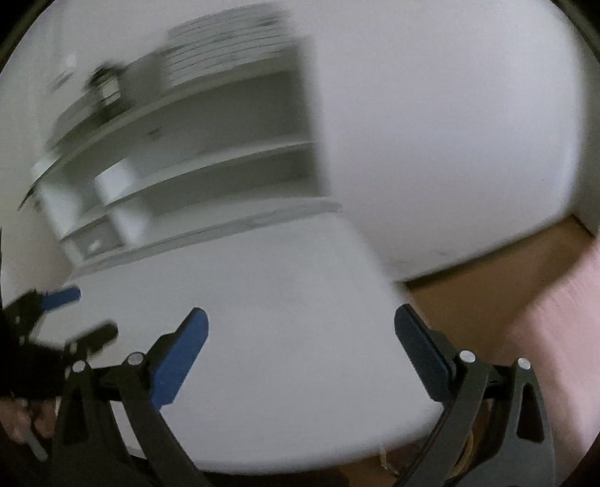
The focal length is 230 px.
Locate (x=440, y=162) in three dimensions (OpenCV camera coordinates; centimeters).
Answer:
(45.4, -26.3, 62.4)

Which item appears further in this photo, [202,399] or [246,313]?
[246,313]

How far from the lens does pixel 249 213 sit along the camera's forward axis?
0.482 meters

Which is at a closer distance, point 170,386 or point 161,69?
point 170,386

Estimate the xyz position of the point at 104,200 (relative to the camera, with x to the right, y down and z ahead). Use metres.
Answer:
(-0.444, -0.099, 0.386)

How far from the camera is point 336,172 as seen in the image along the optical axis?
60.7 cm

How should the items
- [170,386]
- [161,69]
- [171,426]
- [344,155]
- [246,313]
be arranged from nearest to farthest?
[170,386], [171,426], [246,313], [161,69], [344,155]

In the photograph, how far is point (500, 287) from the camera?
84.6cm

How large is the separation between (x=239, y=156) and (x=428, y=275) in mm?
958

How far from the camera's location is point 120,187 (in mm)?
446

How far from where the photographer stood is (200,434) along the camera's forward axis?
15.1 cm

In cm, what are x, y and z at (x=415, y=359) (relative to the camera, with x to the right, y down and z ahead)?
(4.8, 4.8, 8.0)

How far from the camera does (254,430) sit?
156 millimetres

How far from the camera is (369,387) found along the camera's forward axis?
0.177 metres

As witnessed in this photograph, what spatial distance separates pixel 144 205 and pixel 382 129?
0.692 meters

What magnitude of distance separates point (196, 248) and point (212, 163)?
0.168m

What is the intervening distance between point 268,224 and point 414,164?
1.603 ft

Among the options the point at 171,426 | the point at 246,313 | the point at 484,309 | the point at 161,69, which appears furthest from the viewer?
the point at 484,309

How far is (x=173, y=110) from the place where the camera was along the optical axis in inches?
17.32

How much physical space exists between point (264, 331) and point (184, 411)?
0.431 ft

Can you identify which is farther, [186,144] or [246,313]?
[186,144]

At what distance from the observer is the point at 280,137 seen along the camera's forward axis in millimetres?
501

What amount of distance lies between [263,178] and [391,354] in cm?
50.7
